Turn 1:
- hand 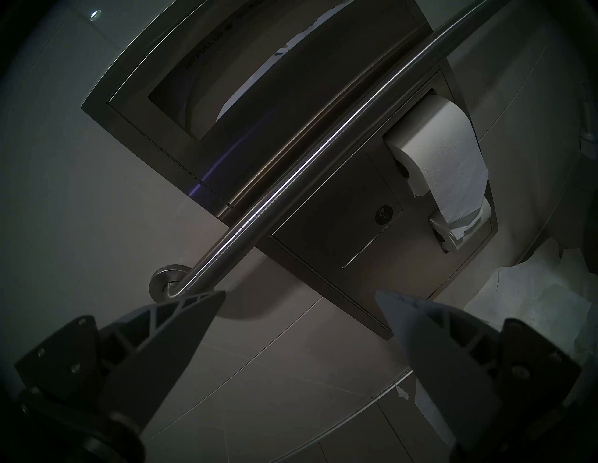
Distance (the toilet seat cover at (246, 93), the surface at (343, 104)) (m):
0.140
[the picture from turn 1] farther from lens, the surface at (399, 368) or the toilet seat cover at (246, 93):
surface at (399, 368)
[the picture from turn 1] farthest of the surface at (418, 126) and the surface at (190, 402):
surface at (190, 402)
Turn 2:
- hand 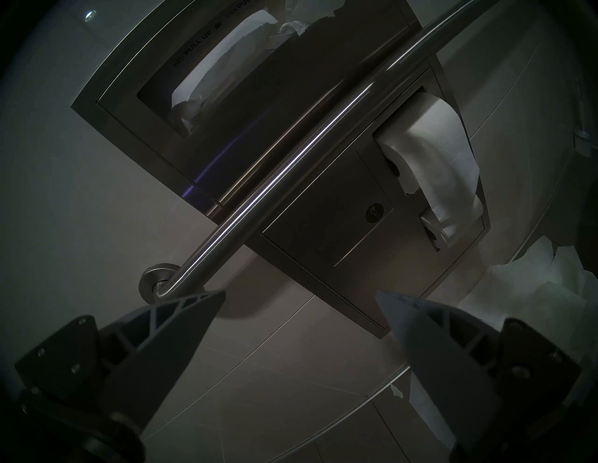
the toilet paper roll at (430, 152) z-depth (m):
0.321
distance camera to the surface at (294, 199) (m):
0.341
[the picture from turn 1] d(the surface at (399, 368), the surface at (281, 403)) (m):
0.409
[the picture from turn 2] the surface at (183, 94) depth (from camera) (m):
0.222
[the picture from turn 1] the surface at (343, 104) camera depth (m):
0.312
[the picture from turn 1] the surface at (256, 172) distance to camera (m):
0.306
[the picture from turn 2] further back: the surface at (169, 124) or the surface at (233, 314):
surface at (233, 314)
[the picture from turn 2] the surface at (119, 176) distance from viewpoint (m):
0.253
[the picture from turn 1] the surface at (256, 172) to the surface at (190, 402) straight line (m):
0.557
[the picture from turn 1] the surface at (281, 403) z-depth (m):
0.583
